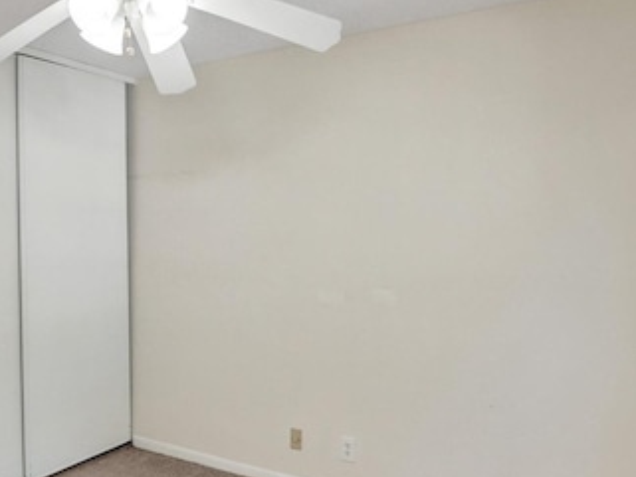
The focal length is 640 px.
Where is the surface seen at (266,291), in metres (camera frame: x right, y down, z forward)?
(-0.29, 0.28, 3.38)

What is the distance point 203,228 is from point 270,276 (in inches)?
20.2

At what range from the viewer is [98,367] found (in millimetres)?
3561

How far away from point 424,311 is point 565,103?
3.37ft

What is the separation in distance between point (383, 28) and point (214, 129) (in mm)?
1046

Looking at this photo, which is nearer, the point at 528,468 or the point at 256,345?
the point at 528,468

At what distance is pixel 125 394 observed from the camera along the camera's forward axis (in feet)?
12.4

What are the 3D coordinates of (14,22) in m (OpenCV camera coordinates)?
(-1.38, -0.99, 2.71)

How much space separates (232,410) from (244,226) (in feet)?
3.35

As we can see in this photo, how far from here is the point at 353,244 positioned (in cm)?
316

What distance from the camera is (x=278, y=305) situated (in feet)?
11.0

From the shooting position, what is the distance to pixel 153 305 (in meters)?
3.75

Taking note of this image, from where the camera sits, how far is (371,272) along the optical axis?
123 inches

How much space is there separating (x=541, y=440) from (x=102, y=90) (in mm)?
2862

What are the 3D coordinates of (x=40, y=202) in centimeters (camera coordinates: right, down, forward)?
(-148, -19, 321)

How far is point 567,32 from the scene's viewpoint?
9.04 feet

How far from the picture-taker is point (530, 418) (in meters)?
2.82

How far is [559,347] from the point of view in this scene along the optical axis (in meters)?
2.78

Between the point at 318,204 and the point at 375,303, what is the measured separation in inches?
22.1

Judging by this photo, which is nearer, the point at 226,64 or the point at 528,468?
the point at 528,468
